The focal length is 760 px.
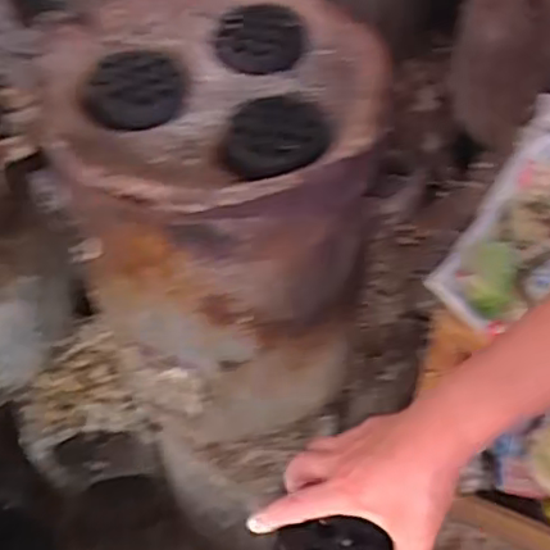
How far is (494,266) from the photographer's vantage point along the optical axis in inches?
32.92

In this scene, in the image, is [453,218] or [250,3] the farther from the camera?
[453,218]

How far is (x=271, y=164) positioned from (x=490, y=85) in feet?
2.332

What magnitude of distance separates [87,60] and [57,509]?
0.827 meters

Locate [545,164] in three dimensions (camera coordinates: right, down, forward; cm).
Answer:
(33.9, -13.8, 94.1)

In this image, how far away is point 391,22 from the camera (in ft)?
4.824

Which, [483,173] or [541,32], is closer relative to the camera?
[541,32]

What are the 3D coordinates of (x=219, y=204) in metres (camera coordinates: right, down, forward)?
(-0.050, -0.064, 0.692)

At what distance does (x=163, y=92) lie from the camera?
79.7 cm

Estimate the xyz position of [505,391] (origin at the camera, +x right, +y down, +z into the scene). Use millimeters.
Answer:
(141, 71, 454)

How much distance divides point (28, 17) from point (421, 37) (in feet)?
2.492

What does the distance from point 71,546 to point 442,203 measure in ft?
3.010

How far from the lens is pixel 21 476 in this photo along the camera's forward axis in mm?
1440

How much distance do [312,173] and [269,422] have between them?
1.425 feet

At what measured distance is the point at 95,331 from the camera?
1164mm

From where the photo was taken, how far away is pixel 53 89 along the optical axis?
2.559 ft

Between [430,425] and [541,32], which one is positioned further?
[541,32]

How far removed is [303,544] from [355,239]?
1.212ft

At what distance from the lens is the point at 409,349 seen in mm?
1369

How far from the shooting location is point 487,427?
0.458 m

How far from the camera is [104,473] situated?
1224mm

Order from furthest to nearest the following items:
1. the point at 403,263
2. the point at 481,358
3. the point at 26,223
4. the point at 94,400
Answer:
1. the point at 403,263
2. the point at 94,400
3. the point at 26,223
4. the point at 481,358

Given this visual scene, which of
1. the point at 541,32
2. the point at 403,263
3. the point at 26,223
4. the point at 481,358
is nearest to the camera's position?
the point at 481,358
